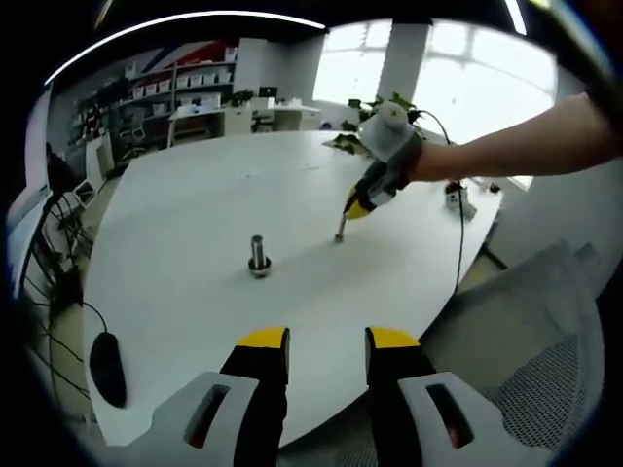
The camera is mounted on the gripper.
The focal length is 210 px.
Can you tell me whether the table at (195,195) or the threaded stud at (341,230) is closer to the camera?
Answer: the threaded stud
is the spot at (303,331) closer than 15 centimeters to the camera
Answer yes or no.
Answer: no
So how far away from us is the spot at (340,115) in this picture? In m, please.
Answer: 3.496 meters
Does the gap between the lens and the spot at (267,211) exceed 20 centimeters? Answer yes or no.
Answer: yes
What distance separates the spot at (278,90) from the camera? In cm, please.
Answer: 462.1 centimeters
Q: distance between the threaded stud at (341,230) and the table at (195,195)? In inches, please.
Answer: 15.4 inches
